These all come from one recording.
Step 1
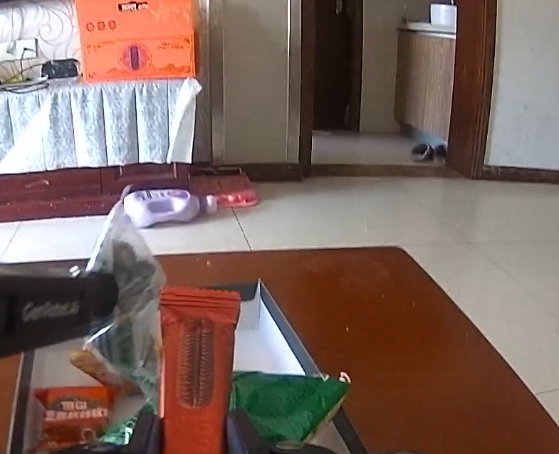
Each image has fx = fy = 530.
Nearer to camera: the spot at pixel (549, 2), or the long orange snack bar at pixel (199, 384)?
the long orange snack bar at pixel (199, 384)
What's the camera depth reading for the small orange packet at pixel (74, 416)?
0.26 m
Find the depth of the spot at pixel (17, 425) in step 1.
0.24 m
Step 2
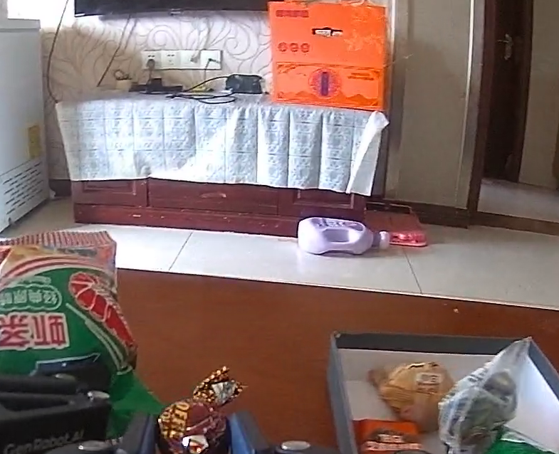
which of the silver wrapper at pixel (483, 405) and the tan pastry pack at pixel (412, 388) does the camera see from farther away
the tan pastry pack
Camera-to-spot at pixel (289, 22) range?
1.79 m
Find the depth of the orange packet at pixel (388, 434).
0.31 m
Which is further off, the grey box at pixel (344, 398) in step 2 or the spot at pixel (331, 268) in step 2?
the spot at pixel (331, 268) in step 2
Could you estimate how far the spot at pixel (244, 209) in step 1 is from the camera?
2.06 m
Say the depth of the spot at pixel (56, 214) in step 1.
1.92 m
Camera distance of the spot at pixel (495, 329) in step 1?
1.33 m
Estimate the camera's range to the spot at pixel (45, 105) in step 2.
2.32 m
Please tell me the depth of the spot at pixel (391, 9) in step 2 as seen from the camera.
2.15 m
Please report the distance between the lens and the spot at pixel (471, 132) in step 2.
2.27 m
